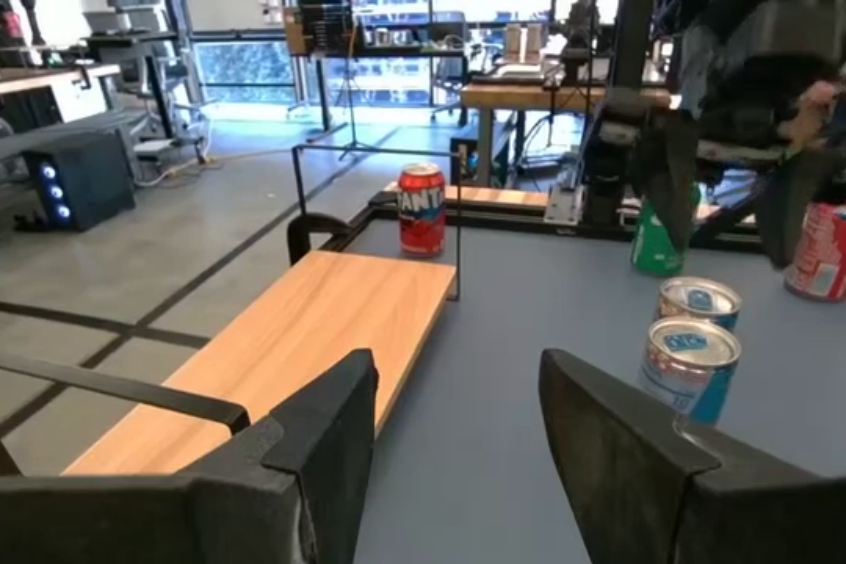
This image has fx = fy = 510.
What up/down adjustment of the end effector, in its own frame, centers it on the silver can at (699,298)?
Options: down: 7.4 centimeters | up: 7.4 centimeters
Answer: down: 7.4 centimeters
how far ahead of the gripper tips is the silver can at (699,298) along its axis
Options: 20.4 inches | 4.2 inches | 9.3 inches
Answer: 9.3 inches
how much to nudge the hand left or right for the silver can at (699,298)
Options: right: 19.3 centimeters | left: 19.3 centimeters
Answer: right: 19.3 centimeters
